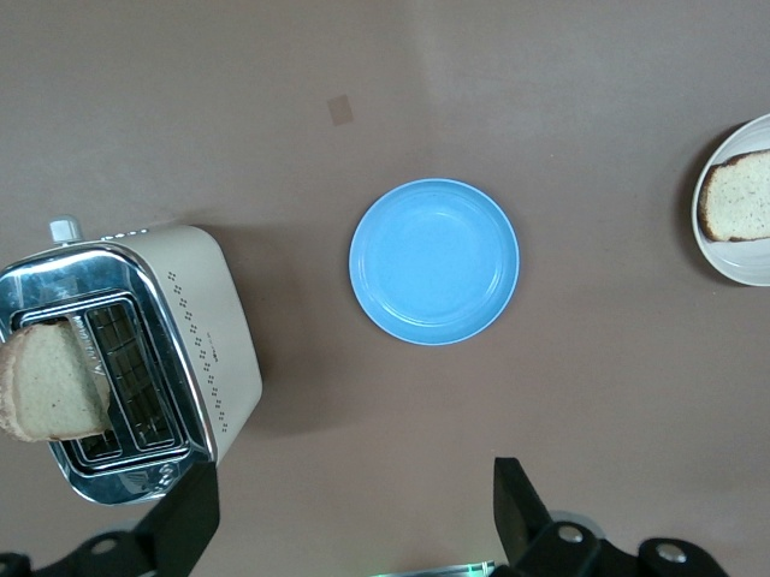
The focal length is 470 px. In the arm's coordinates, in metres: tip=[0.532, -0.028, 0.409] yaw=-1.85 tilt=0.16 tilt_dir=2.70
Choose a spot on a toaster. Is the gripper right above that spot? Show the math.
Toaster: at (148, 301)
Going straight down, the gripper lands at: (388, 261)
Offset right in the image ≈ -0.201 m
Offset up in the image ≈ 0.002 m
Image right, in the arm's axes = (cos(yaw), sin(yaw)) = (cos(-1.85), sin(-1.85)) = (-0.276, -0.961)
Image up, in the arm's axes = (-sin(yaw), cos(yaw)) = (0.961, -0.276)
Move = offset right × image right + offset up × image up = -0.201 × (-0.276, -0.961) + 0.002 × (0.961, -0.276) = (0.057, 0.193) m
Target = tip + move = (0.532, -0.028) + (0.057, 0.193) = (0.589, 0.165) m
Distance to move = √(0.057² + 0.193²) = 0.201 m
Lined up (within 0.02 m)? 0.201 ≥ 0.02, so no
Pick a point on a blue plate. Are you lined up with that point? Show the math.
Blue plate: at (434, 249)
Going straight down, the gripper lands at: (388, 261)
Offset right in the image ≈ 0.055 m
Offset up in the image ≈ 0.014 m
Image right, in the arm's axes = (cos(yaw), sin(yaw)) = (cos(-1.85), sin(-1.85)) = (-0.276, -0.961)
Image up, in the arm's axes = (-sin(yaw), cos(yaw)) = (0.961, -0.276)
Move = offset right × image right + offset up × image up = 0.055 × (-0.276, -0.961) + 0.014 × (0.961, -0.276) = (-0.002, -0.057) m
Target = tip + move = (0.532, -0.028) + (-0.002, -0.057) = (0.530, -0.085) m
Distance to move = √((-0.002)² + (-0.057)²) = 0.057 m
Lined up (within 0.02 m)? 0.057 ≥ 0.02, so no
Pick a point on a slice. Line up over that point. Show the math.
Slice: at (52, 402)
Going straight down, the gripper lands at: (388, 261)
Offset right in the image ≈ -0.280 m
Offset up in the image ≈ -0.077 m
Image right, in the arm's axes = (cos(yaw), sin(yaw)) = (cos(-1.85), sin(-1.85)) = (-0.276, -0.961)
Image up, in the arm's axes = (-sin(yaw), cos(yaw)) = (0.961, -0.276)
Move = offset right × image right + offset up × image up = -0.280 × (-0.276, -0.961) + (-0.077) × (0.961, -0.276) = (0.003, 0.290) m
Target = tip + move = (0.532, -0.028) + (0.003, 0.290) = (0.535, 0.262) m
Distance to move = √(0.003² + 0.290²) = 0.290 m
Already lined up (within 0.02 m)? 0.290 ≥ 0.02, so no
